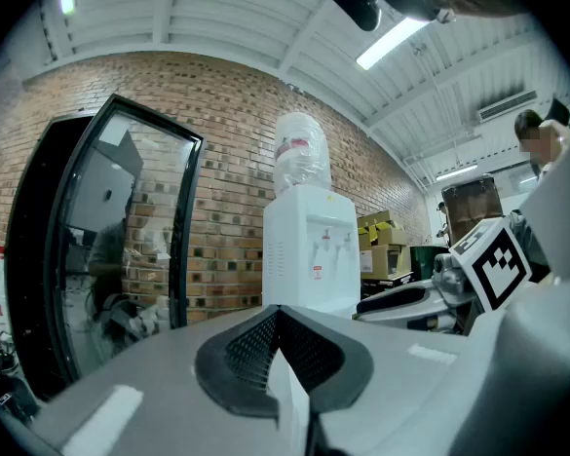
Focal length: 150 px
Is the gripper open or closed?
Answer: The gripper looks closed or nearly closed.
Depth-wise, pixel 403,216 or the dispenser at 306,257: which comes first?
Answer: the dispenser at 306,257
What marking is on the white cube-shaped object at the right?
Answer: A black and white square marker
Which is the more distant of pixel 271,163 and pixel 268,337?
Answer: pixel 271,163
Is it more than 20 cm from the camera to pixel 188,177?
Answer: yes
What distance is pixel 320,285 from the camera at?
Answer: 45.0 cm
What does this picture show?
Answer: A wide-angle view from a gripper shows a white water cooler with a large bottle on top, standing by a brick wall next to a dark-framed glass door.
